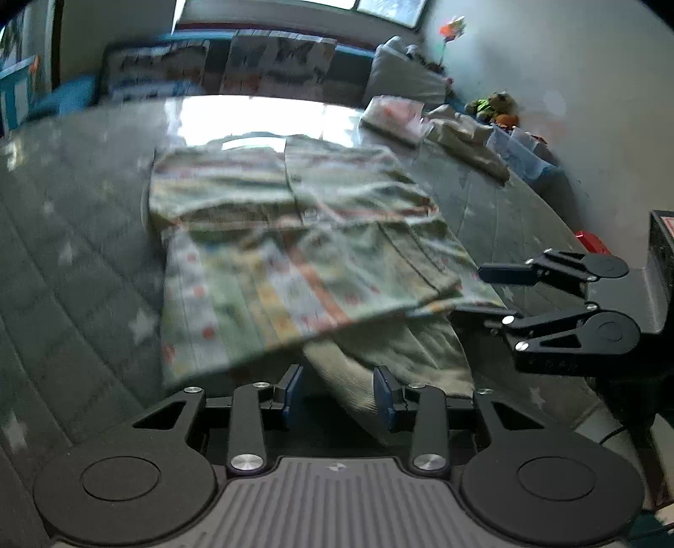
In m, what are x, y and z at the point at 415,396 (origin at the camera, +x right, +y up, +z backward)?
(0.026, -0.034, -0.099)

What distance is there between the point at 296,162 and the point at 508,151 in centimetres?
160.1

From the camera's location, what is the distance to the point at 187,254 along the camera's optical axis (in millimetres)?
209

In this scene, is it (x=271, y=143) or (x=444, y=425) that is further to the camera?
(x=271, y=143)

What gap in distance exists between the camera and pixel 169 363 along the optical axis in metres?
0.156

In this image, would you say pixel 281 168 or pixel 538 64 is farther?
pixel 538 64

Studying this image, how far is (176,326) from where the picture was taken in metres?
0.169

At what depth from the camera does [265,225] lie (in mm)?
253

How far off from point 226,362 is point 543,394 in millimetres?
268

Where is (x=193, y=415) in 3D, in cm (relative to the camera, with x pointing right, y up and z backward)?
(-4.0, -3.3, -7.5)

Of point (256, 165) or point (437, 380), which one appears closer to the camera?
point (437, 380)

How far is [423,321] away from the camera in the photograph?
0.235m

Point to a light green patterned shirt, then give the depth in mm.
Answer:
(295, 236), 253 mm

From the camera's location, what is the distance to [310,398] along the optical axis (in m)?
0.189

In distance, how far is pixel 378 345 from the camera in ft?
0.679

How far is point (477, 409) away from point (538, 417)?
0.019 meters

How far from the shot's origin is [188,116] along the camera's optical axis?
1.350 ft

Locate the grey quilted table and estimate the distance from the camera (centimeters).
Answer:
(76, 236), 20.9 centimeters

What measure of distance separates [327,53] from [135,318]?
75.85 inches
